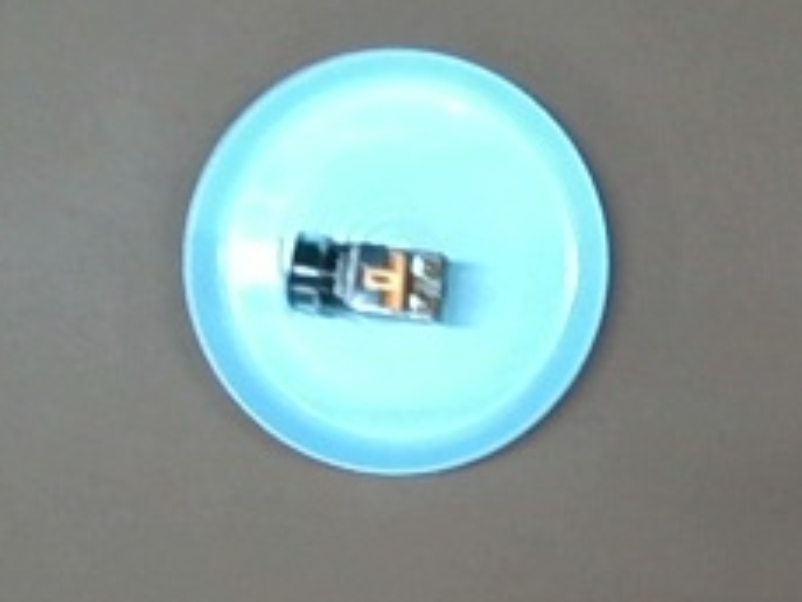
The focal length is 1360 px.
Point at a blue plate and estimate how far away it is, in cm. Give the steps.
Pixel: (386, 145)
Opposite edges: (183, 262), (607, 262)
Span in pixels = 607 - 183 = 424 px
True span ~ 18.8 cm
Distance = focal length * true span / span in pixels = 1360 * 18.8 / 424 = 60.3 cm
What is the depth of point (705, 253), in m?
0.613
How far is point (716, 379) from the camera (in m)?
0.615
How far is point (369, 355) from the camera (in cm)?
60.9
